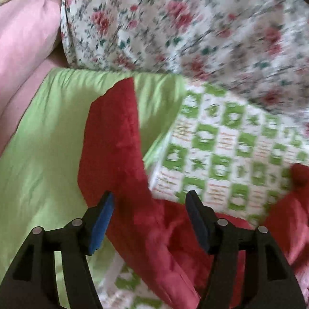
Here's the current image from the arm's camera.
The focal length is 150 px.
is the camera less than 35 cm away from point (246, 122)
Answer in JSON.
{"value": true}
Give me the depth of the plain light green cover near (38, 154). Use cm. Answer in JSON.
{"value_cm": 22}
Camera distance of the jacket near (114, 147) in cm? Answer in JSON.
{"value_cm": 14}
